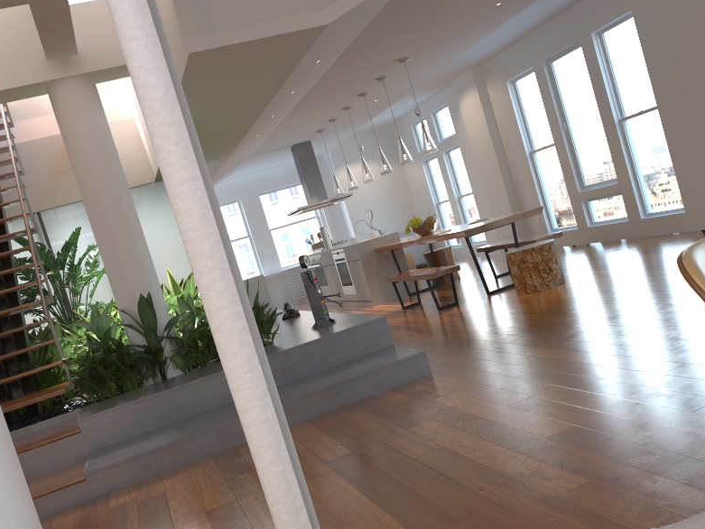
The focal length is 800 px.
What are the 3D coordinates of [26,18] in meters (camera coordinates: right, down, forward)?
(-2.21, -1.67, 5.60)

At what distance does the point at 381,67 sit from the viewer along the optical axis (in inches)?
326

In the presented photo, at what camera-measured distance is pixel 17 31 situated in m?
5.58

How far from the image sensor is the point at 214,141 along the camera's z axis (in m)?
8.21

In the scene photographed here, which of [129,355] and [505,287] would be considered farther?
[505,287]

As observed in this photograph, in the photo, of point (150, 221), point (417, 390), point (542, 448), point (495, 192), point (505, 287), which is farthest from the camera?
point (495, 192)

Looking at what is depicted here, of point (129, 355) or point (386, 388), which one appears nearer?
point (386, 388)

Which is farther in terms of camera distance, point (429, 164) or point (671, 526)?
point (429, 164)

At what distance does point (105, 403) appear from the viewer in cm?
538

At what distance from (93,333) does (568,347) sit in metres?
3.62

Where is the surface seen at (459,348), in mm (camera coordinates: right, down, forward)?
(750, 589, 5540)

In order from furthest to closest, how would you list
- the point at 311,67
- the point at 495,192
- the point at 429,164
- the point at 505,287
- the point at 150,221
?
the point at 429,164 → the point at 495,192 → the point at 150,221 → the point at 505,287 → the point at 311,67

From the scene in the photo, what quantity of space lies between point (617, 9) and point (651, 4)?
1.70 ft

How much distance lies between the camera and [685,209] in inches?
319

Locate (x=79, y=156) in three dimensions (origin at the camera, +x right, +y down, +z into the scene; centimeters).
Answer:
(-189, -75, 570)

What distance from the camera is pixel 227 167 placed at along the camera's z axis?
11149mm

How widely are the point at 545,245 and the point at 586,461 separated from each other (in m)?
4.55

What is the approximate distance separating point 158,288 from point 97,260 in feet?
11.7

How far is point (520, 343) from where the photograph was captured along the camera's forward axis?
16.7 ft

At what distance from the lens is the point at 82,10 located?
18.7 ft

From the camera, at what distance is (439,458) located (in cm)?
327

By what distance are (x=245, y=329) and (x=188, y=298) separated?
4.23 meters

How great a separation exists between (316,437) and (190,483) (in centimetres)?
68
